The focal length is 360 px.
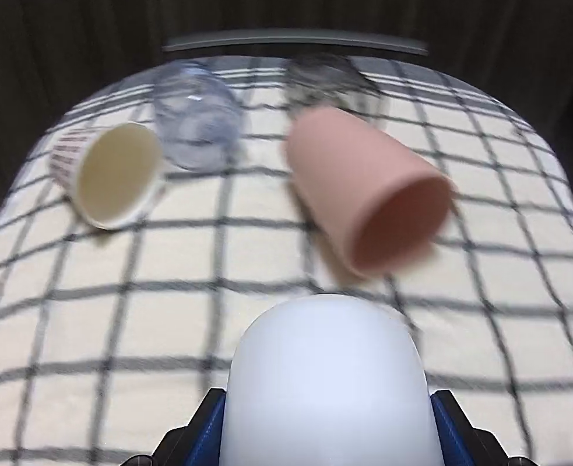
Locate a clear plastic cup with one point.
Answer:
(197, 125)

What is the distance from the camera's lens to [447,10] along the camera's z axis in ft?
2.055

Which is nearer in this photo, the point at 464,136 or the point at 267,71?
the point at 464,136

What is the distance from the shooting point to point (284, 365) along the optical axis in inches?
3.38

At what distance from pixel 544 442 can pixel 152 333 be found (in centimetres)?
22.7

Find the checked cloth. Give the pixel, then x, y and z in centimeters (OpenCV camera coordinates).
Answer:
(42, 375), at (-15.0, 7.4, 16.6)

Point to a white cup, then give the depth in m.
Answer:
(331,405), 0.074 m

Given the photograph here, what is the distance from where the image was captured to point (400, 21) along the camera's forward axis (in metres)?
0.672

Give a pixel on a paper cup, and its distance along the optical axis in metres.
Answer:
(115, 180), 0.231 metres

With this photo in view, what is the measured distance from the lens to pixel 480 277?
0.676 feet

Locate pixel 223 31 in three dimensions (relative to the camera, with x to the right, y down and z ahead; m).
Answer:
(-0.152, -0.464, 0.718)

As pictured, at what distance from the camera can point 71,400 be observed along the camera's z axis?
0.514 ft

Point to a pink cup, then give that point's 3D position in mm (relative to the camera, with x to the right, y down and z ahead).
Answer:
(369, 195), at (38, -18, 164)

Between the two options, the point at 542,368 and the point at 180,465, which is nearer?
the point at 180,465

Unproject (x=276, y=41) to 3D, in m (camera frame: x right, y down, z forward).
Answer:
(-0.034, -0.434, 0.728)

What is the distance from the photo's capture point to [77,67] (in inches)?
29.49

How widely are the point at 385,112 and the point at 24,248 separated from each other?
0.352 meters

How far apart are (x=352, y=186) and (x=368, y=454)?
0.132 m

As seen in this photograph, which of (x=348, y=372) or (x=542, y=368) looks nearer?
(x=348, y=372)

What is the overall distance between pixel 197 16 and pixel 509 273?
789mm

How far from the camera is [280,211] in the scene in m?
0.248

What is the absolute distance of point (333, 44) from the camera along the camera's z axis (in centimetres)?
72.7
